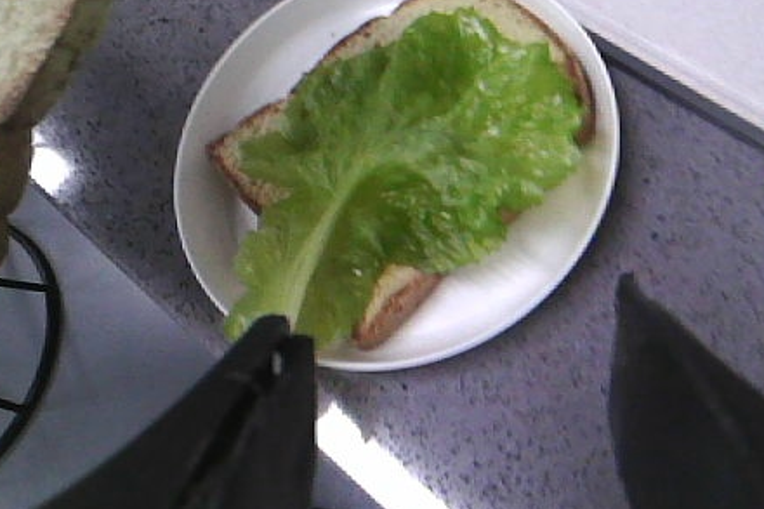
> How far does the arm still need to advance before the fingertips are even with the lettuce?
Something like 19.8 centimetres.
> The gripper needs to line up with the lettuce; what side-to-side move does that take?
0.6 centimetres left, approximately.
